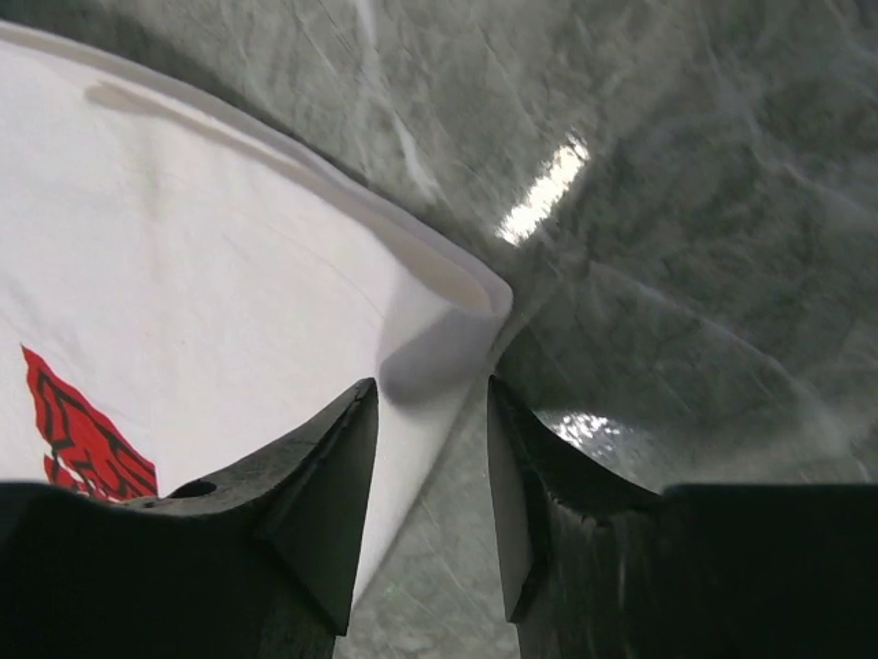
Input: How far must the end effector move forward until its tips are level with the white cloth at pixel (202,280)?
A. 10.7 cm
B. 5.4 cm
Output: B
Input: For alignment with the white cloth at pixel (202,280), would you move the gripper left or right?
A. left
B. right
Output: A
